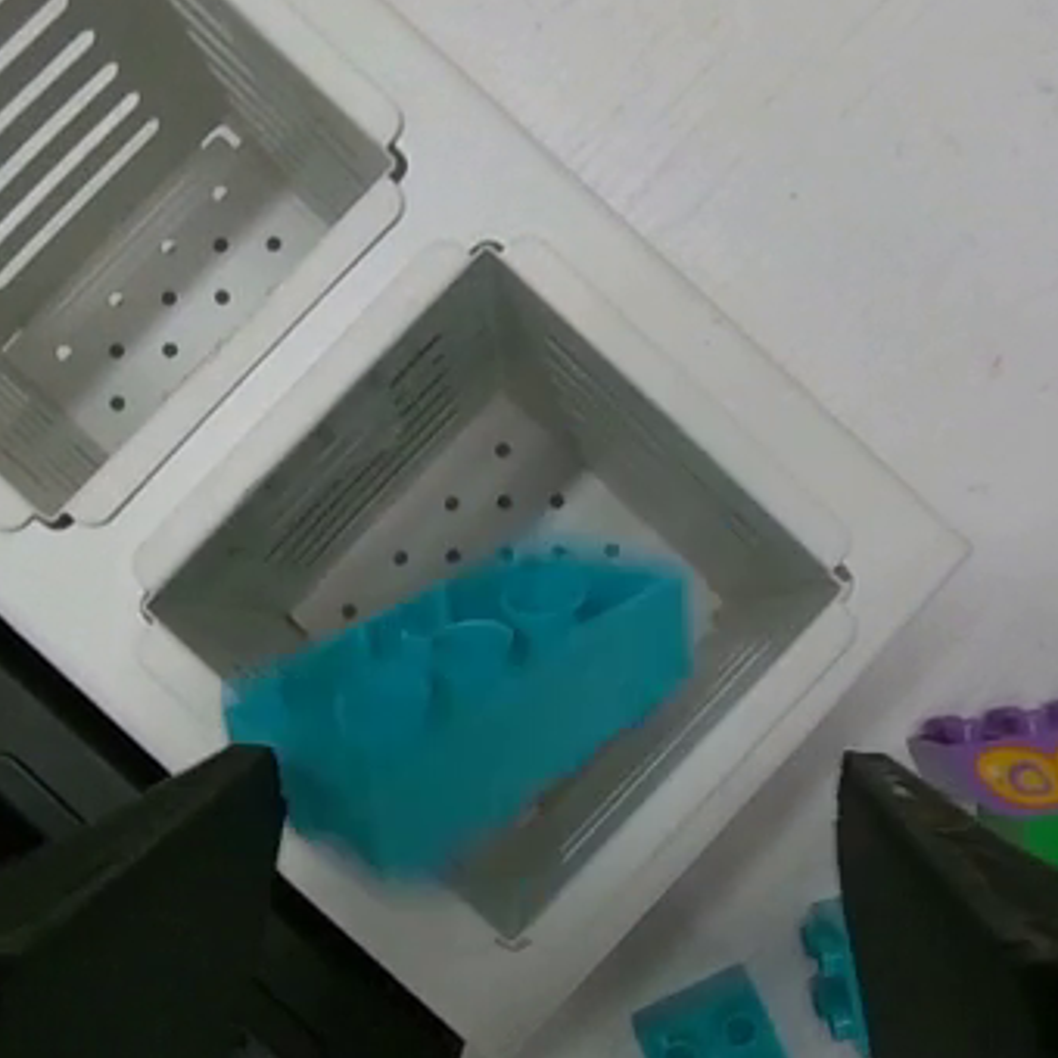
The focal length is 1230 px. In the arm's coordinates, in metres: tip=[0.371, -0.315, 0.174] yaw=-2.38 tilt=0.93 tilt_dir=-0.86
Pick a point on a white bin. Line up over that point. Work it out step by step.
White bin: pixel (48, 175)
Where the gripper would land: (536, 731)
Gap right in the image ≈ -0.100 m
Gap up in the image ≈ 0.114 m
Image right, in the arm's axes = (cos(yaw), sin(yaw)) = (cos(-2.38), sin(-2.38)) = (-0.724, -0.690)
Image up, in the arm's axes = (-sin(yaw), cos(yaw)) = (0.690, -0.724)
Move = gap right × image right + gap up × image up = -0.100 × (-0.724, -0.690) + 0.114 × (0.690, -0.724) = (0.151, -0.014) m
New position = tip + move = (0.371, -0.315) + (0.151, -0.014) = (0.522, -0.329) m
Distance to move = √(0.151² + (-0.014)²) = 0.152 m
Lined up to begin with (within 0.02 m)? 0.152 ≥ 0.02, so no
